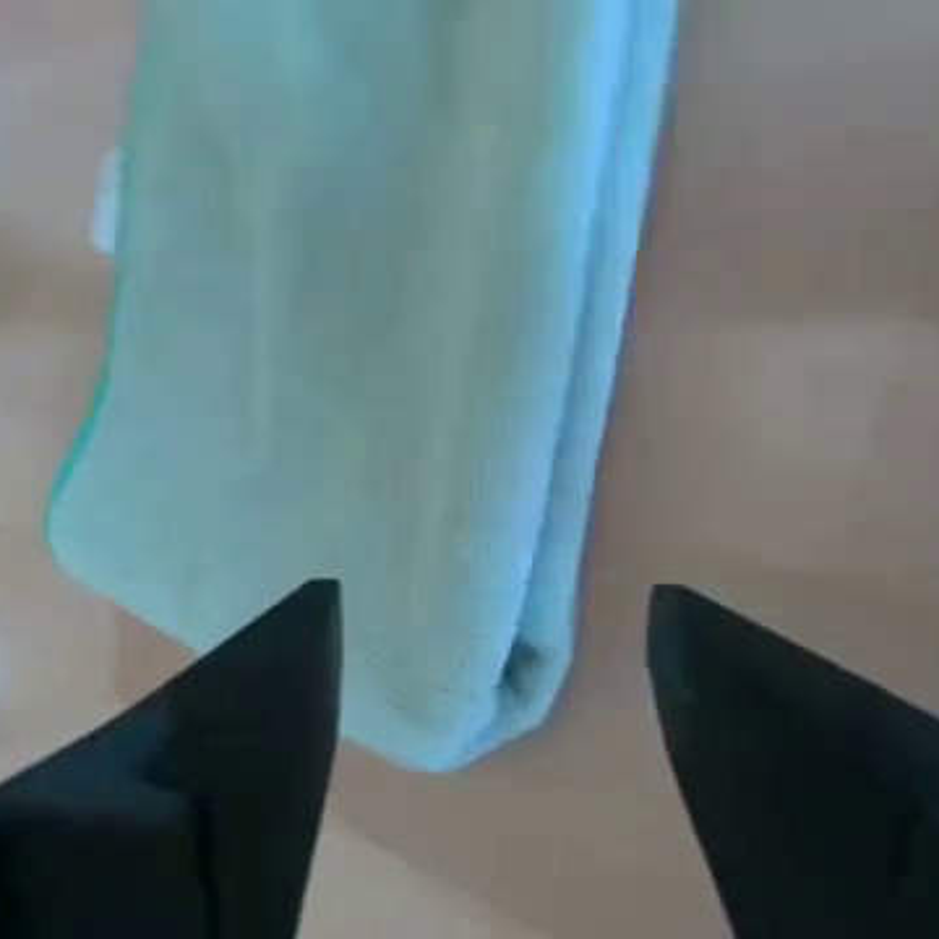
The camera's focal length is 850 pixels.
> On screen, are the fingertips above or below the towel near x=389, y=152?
below
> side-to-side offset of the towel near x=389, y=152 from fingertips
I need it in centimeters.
1.9 centimeters left
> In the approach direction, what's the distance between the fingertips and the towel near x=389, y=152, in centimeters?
about 13.7 centimeters
